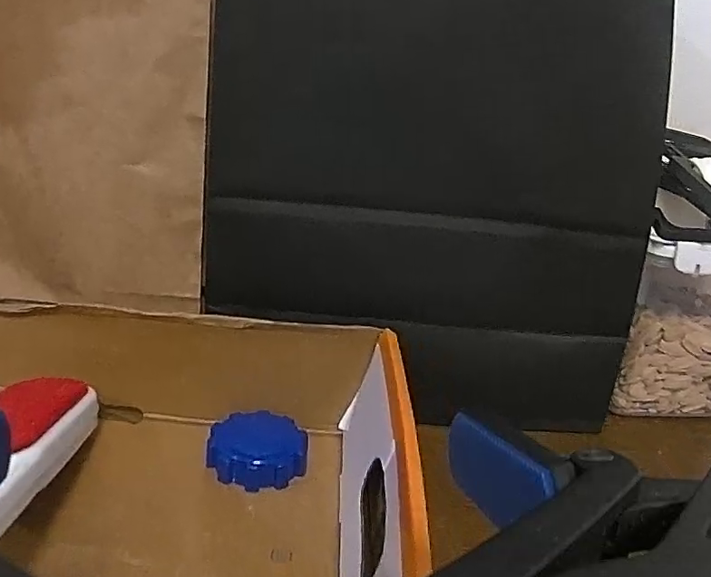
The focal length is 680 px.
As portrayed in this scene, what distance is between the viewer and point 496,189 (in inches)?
14.21

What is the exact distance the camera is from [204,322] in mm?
356

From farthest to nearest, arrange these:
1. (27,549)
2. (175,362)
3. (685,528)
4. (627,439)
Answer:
(627,439)
(175,362)
(27,549)
(685,528)

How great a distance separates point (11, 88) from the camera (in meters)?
0.398

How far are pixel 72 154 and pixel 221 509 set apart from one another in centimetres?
24.1

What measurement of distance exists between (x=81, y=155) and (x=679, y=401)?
0.430 metres

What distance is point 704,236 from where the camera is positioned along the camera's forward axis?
36.7 cm

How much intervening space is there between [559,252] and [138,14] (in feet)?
0.944

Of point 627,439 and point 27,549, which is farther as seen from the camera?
point 627,439

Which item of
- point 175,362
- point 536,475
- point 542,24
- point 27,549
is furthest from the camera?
point 175,362

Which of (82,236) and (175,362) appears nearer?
(175,362)

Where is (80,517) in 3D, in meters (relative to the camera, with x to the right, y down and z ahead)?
(-0.129, 0.113, 0.293)

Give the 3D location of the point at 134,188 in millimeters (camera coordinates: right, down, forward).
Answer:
(-136, -62, 400)

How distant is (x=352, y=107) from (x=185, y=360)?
0.165 meters

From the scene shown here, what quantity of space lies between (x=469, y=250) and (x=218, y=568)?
21.2 cm

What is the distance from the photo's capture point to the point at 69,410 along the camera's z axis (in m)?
0.308

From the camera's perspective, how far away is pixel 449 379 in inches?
15.72

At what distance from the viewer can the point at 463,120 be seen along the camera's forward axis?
0.350 meters

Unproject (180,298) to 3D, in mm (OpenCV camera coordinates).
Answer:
(-111, 7, 420)

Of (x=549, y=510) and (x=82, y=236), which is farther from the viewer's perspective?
(x=82, y=236)

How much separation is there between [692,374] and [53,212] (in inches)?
17.28

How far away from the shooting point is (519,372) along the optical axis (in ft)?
1.300

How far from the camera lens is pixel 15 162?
1.339 ft
